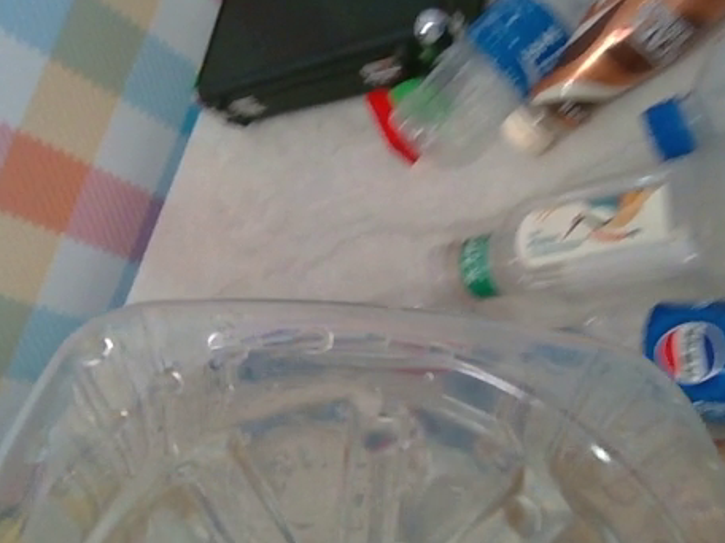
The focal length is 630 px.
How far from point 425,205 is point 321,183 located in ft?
0.396

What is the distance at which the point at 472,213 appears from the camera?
1.461 feet

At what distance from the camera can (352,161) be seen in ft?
1.775

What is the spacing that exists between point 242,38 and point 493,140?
0.927 ft

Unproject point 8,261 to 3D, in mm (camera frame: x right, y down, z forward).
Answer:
(-385, -11, 658)

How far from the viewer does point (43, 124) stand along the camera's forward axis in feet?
2.174

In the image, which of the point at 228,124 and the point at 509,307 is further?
the point at 228,124

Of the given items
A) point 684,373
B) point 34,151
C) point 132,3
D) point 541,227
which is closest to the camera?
point 684,373

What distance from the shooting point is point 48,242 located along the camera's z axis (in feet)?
2.250

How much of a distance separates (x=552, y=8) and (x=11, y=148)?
549mm

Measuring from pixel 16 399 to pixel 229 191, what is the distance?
1.139ft

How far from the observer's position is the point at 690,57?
38.2 cm

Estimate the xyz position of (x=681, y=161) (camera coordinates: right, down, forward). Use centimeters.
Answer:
(15.5, -5.4, 31.2)

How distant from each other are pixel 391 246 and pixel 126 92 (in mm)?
432

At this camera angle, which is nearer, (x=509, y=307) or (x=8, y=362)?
(x=509, y=307)

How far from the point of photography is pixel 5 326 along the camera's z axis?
0.665 m

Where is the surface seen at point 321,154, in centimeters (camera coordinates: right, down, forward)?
(-3.7, -10.6, 57.0)

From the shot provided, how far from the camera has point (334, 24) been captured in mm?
506

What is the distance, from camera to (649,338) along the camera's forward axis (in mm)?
291

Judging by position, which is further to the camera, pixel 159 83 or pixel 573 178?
pixel 159 83

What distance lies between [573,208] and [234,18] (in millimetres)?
429

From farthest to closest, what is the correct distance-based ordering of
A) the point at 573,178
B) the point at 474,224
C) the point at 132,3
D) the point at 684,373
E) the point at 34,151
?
the point at 132,3 → the point at 34,151 → the point at 474,224 → the point at 573,178 → the point at 684,373

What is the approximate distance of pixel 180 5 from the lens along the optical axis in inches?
29.82
